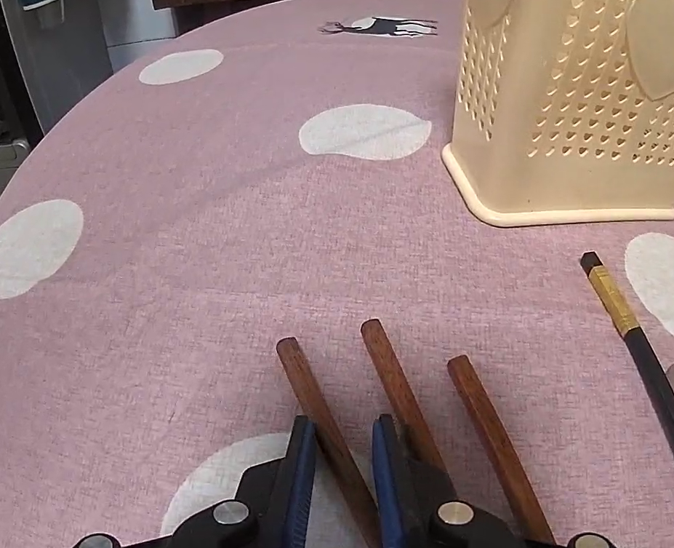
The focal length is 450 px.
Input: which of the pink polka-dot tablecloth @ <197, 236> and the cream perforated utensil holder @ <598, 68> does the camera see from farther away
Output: That's the pink polka-dot tablecloth.
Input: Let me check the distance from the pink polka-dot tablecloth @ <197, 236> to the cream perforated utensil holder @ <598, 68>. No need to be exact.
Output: Roughly 17 cm.
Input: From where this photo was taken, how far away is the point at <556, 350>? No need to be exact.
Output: That's 14 cm.
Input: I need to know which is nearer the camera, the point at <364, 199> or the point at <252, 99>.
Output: The point at <364, 199> is the nearer one.
